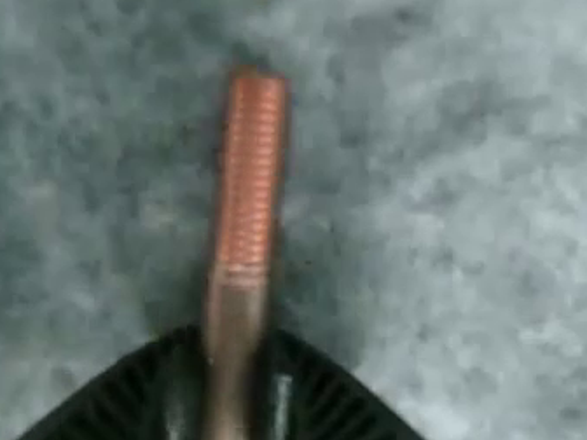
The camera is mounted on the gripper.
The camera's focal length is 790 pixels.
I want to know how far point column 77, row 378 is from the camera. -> 11.9 centimeters
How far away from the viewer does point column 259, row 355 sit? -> 10.8 centimeters
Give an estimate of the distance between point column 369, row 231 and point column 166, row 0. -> 4.3 centimeters
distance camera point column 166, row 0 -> 10.8 centimeters
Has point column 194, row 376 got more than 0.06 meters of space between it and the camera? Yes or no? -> yes
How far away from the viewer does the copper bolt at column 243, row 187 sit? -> 10.4 centimeters
